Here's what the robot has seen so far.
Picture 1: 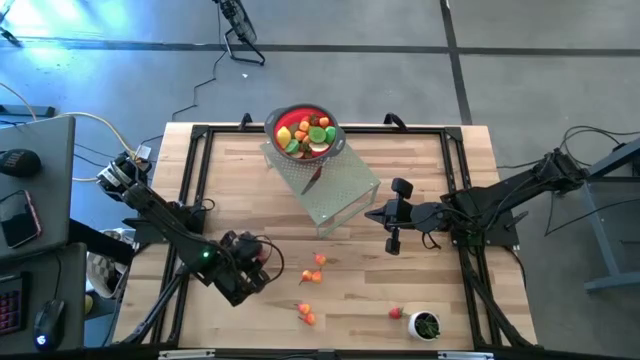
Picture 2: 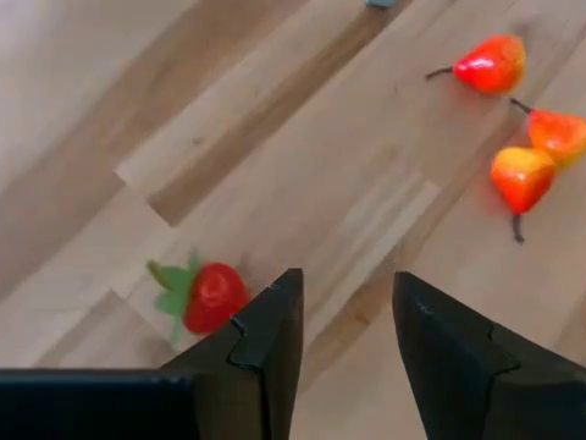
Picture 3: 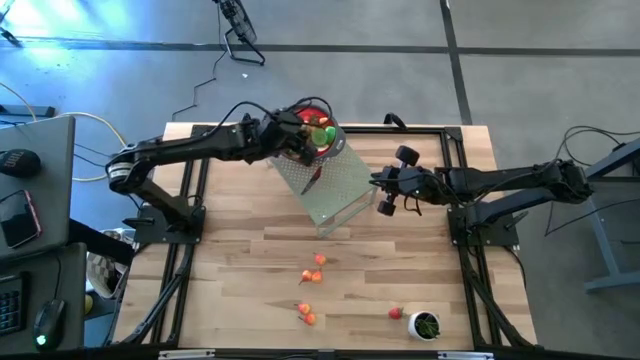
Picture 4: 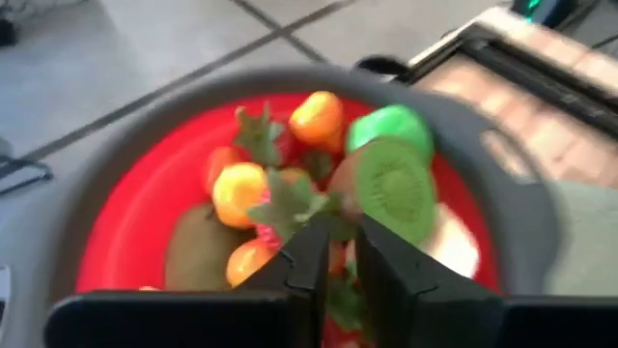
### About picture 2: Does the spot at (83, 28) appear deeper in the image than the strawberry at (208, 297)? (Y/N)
Y

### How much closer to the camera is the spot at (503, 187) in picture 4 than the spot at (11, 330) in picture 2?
45 millimeters

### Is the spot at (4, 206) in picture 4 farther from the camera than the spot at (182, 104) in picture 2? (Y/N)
Y

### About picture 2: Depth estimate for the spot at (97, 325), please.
186 millimeters

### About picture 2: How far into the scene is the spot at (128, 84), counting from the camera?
214 millimeters

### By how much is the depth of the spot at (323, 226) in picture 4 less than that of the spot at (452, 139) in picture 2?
127 millimeters

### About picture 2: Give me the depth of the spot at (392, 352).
191 millimeters

